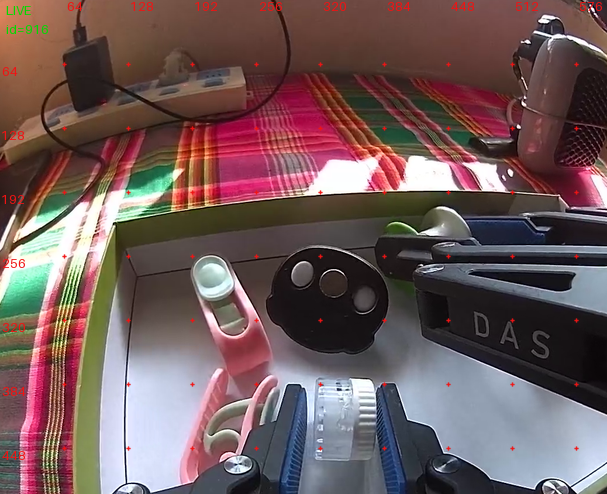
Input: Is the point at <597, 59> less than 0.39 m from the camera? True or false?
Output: true
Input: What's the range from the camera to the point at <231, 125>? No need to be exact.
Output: 0.29 m
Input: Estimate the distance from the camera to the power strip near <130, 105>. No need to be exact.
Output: 0.29 m
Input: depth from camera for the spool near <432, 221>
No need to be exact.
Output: 0.16 m
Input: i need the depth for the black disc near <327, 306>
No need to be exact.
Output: 0.14 m
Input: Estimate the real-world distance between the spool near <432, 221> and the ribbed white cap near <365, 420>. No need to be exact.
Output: 0.10 m
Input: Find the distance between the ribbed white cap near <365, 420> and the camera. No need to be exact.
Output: 0.10 m
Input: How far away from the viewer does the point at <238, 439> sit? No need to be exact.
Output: 0.10 m
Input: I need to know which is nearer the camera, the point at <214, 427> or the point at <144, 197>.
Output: the point at <214, 427>
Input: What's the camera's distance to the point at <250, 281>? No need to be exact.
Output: 0.16 m
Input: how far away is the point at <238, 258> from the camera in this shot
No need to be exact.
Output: 0.17 m
